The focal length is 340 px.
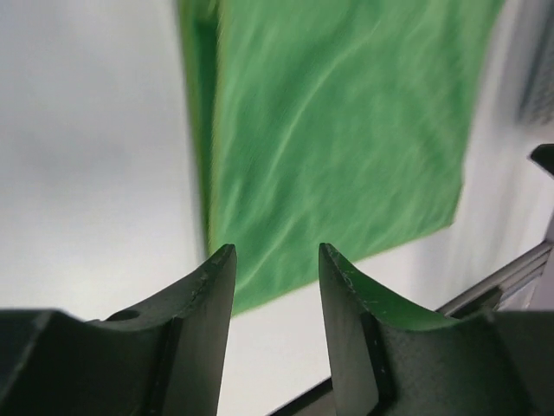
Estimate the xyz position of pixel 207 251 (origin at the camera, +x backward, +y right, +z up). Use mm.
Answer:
(-221, -48, -28)

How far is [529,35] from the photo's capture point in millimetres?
355

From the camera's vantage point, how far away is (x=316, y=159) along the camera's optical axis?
241 mm

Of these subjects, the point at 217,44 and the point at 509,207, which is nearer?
the point at 217,44

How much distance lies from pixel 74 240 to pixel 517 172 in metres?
0.525

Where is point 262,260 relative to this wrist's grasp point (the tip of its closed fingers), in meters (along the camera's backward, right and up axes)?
(-0.099, -0.011, -0.020)

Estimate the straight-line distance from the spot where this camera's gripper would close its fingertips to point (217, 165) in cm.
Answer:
7.6

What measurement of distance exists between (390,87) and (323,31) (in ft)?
0.260

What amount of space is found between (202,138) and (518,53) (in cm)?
36.4

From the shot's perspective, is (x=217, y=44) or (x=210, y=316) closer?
(x=210, y=316)

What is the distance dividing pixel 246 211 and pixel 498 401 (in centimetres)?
19.6

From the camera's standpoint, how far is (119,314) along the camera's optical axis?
7.3 cm

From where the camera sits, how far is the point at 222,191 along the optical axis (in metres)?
0.209

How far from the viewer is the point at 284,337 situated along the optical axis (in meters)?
0.299

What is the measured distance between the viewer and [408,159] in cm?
30.1

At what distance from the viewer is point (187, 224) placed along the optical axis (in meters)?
0.206

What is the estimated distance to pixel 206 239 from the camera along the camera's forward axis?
8.57 inches

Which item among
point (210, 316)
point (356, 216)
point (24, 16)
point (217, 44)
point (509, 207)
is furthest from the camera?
point (509, 207)

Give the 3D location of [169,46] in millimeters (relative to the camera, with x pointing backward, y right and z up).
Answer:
(-166, -55, 80)

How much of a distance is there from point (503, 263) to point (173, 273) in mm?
560

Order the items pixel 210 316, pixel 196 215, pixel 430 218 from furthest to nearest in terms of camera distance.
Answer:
pixel 430 218
pixel 196 215
pixel 210 316

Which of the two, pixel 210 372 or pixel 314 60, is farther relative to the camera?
pixel 314 60

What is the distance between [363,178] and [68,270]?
21.3 centimetres

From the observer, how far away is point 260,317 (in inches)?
10.73

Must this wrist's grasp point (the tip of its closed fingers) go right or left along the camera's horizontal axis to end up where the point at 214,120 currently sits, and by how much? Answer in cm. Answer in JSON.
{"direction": "left", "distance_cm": 3.5}

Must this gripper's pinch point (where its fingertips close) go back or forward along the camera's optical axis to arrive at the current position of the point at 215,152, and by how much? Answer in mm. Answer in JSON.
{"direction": "forward", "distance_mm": 47}

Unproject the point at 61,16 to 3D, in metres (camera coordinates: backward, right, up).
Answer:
(-0.139, -0.091, 0.080)
